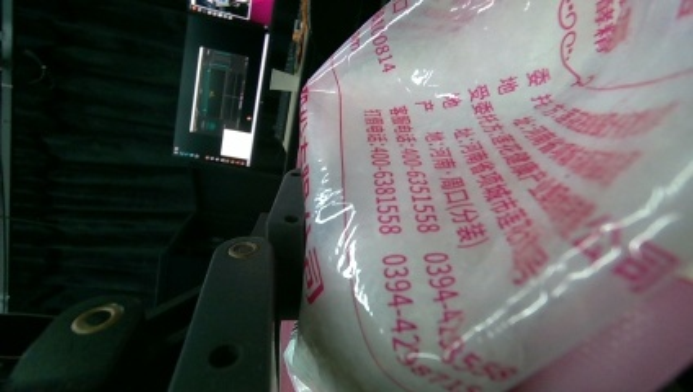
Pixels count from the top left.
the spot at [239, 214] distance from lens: 2.18 m
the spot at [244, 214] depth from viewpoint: 2.18 m
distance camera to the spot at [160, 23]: 1.96 m
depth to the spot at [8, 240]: 2.12 m
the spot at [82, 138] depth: 2.04 m
